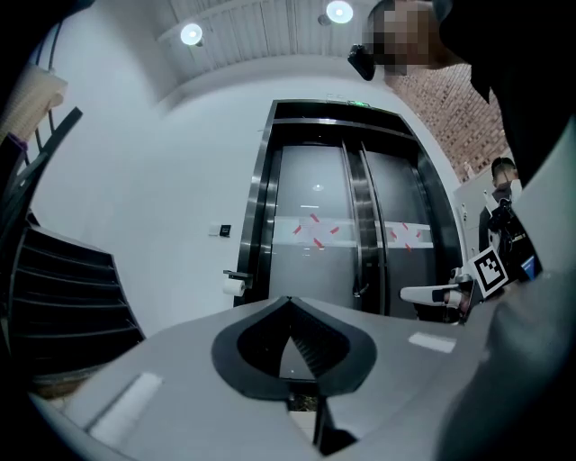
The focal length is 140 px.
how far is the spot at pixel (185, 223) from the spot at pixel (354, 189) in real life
149.7 centimetres
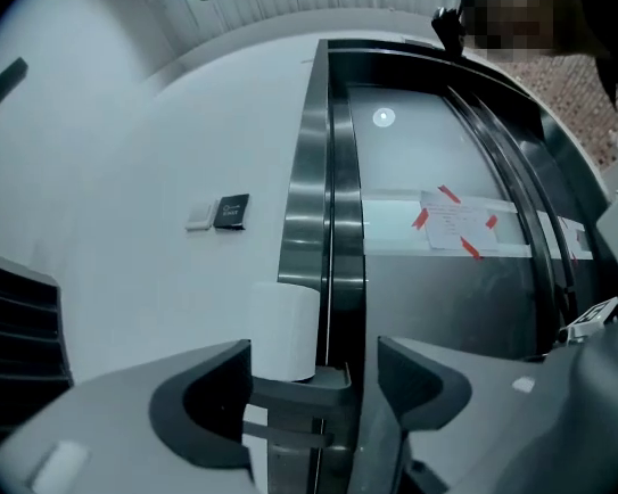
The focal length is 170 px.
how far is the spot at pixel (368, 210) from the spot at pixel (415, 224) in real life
16.6 centimetres
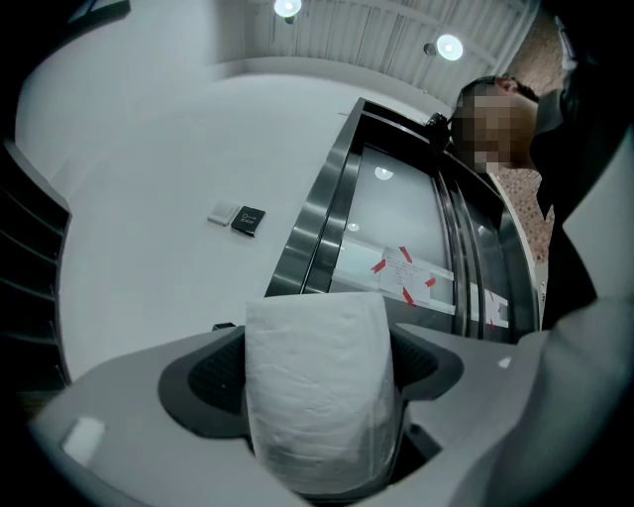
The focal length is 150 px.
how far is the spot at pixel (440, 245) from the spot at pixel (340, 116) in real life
114.5 centimetres
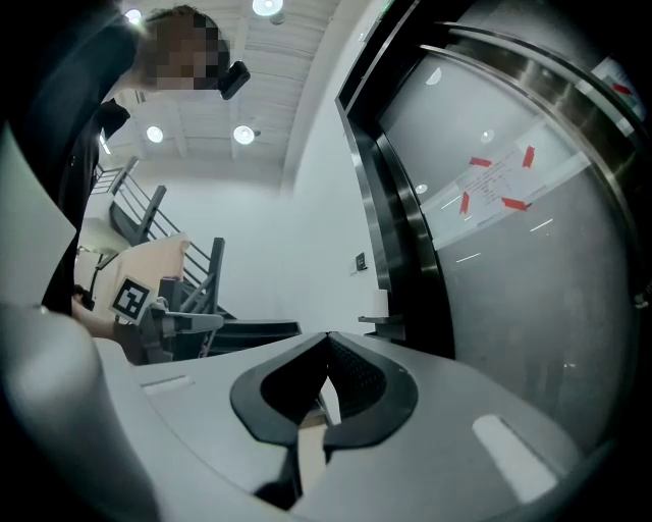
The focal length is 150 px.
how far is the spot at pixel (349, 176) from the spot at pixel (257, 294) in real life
312.4 centimetres
